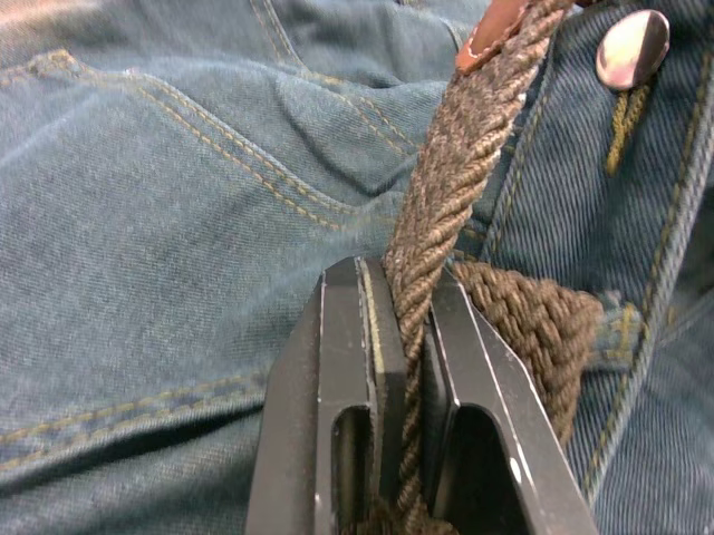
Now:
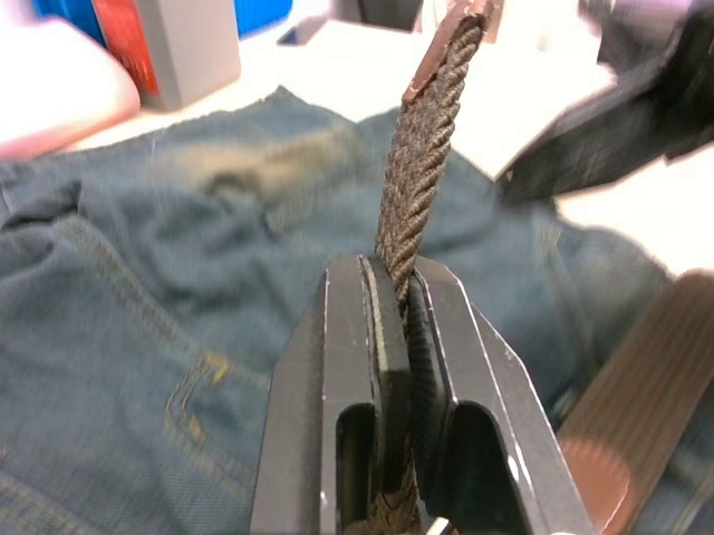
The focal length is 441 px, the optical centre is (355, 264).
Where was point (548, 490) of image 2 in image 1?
on the gripper
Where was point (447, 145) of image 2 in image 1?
moved
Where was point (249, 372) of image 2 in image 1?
[366, 102]
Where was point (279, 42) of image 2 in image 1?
out of view
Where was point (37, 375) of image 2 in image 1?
[171, 51]
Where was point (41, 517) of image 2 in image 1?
[167, 145]
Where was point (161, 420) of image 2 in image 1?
[278, 112]
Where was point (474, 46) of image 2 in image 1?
moved
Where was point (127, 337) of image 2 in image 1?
[255, 46]
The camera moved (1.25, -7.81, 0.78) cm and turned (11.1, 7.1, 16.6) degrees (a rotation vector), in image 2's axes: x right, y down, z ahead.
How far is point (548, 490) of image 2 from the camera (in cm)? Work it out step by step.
Same point in image 1: it moves with the camera, so can't triangulate
Depth by eye ≈ 5.1 cm
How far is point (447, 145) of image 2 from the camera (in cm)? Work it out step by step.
Same point in image 1: it moved, so can't triangulate
Depth by eye ≈ 8.0 cm
